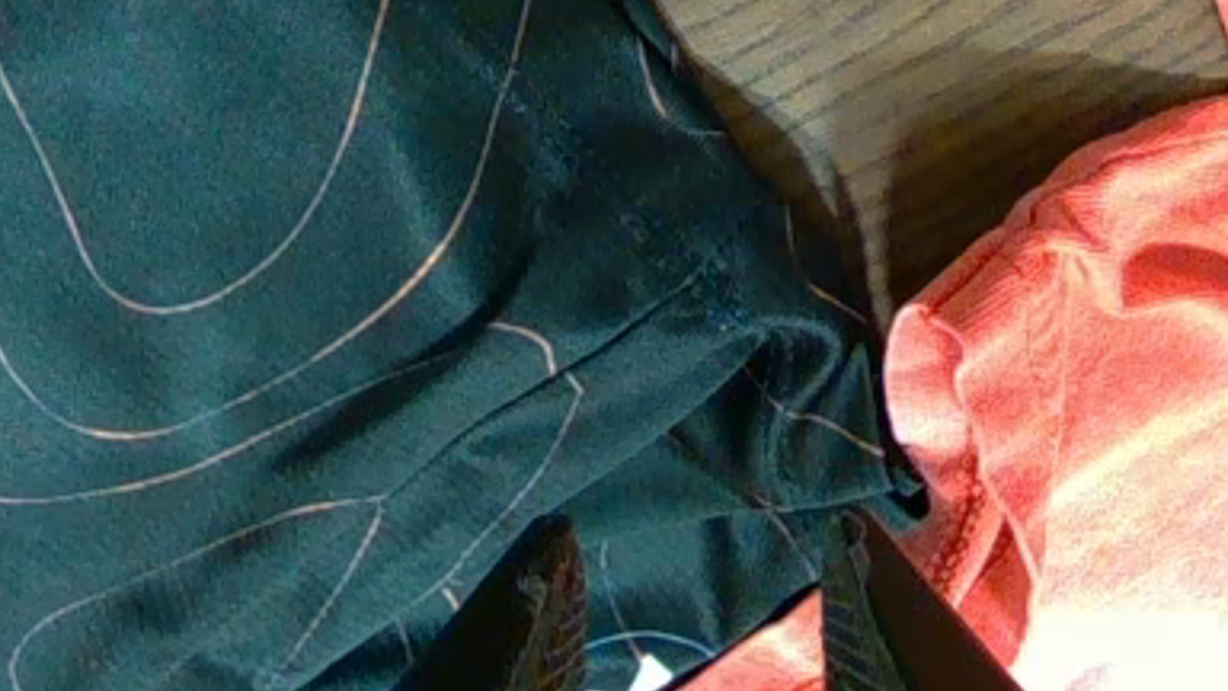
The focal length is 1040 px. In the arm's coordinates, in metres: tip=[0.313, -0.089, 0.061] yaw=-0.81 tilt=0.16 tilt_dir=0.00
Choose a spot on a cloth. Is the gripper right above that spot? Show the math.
Cloth: pixel (247, 263)
Spot straight below the gripper: (652, 331)
Error right in the image ≈ -0.058 m
Error up in the image ≈ 0.009 m
Image right, in the arm's axes = (cos(yaw), sin(yaw)) = (cos(-0.81), sin(-0.81)) = (0.689, -0.724)
Image up, in the arm's axes = (-sin(yaw), cos(yaw)) = (0.724, 0.689)
Move = error right * image right + error up * image up = -0.058 * (0.689, -0.724) + 0.009 * (0.724, 0.689) = (-0.033, 0.048) m
Goal = tip + move = (0.313, -0.089) + (-0.033, 0.048) = (0.280, -0.041) m
Distance to move = sqrt((-0.033)^2 + 0.048^2) = 0.058 m
Lined up (within 0.02 m)? 0.058 >= 0.02, so no
